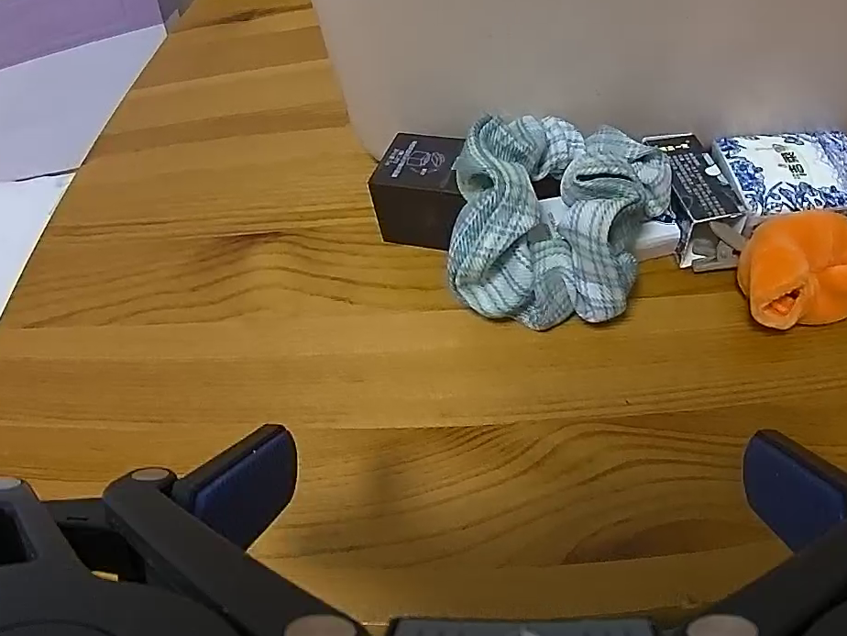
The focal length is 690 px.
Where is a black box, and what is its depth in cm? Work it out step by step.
Position in the image: (412, 194)
Edge pixels: (414, 245), (419, 135)
Span in the image = √((419 − 414)² + (245 − 135)²) = 110 px
Real span ≈ 4.4 cm
Depth = focal length × real span / span in the image = 690 × 4.4 / 110 = 27.6 cm
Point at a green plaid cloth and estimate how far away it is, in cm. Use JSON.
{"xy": [548, 230], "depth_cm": 23.4}
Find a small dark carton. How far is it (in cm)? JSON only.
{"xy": [699, 203], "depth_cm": 24.9}
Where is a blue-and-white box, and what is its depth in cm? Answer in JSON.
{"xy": [797, 166], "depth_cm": 26.3}
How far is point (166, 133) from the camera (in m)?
0.348
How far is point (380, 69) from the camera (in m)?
0.252
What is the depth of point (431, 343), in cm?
24.2
